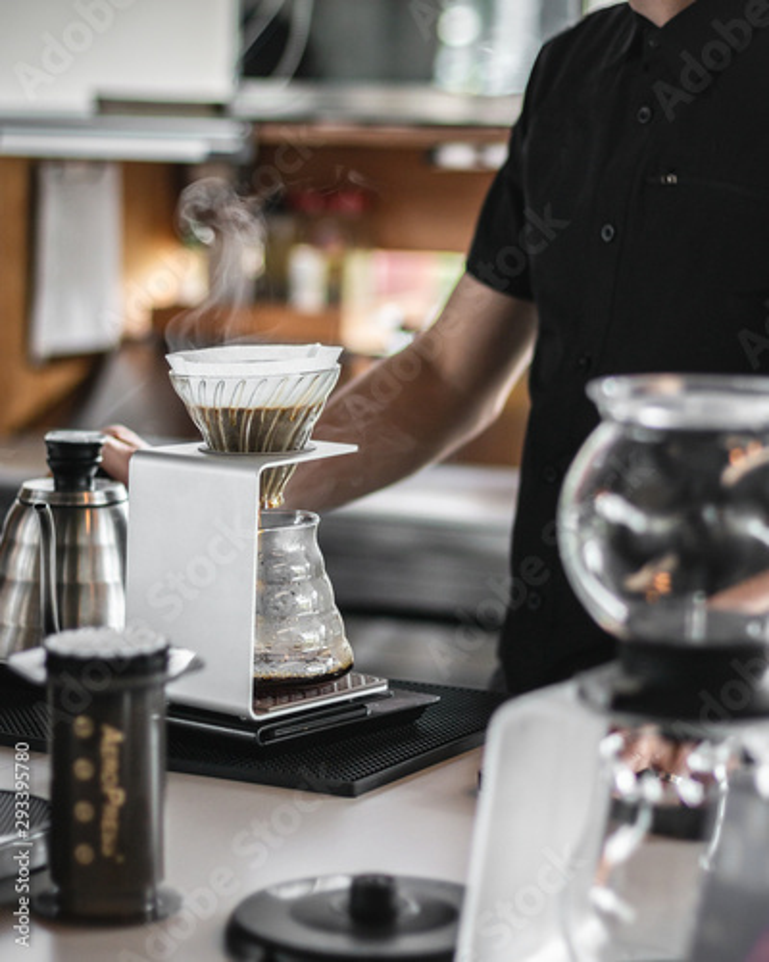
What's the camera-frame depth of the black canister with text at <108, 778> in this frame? Approximately 126.3 centimetres.
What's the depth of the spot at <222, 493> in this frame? Approximately 149.2 centimetres.
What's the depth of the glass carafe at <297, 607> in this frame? Approximately 155.1 centimetres.
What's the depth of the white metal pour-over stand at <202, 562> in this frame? Approximately 150.7 centimetres.
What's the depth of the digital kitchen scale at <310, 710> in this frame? Approximately 155.1 centimetres.
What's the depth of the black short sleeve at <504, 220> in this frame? Approximately 199.6 centimetres.
